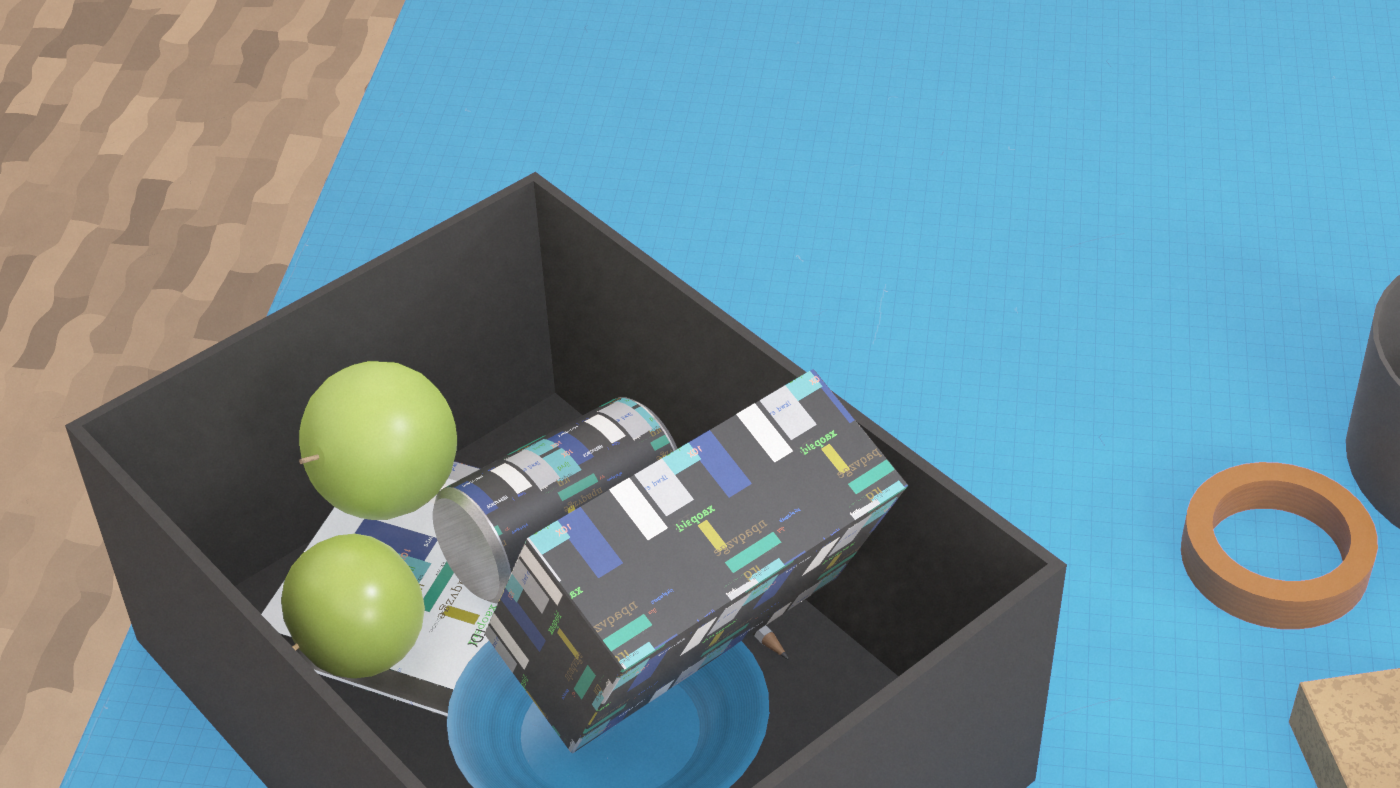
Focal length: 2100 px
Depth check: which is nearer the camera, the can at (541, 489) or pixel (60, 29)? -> the can at (541, 489)
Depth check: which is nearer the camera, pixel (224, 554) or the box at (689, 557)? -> the box at (689, 557)
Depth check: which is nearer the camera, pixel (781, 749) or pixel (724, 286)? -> pixel (781, 749)
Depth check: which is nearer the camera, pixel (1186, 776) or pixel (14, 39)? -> pixel (1186, 776)
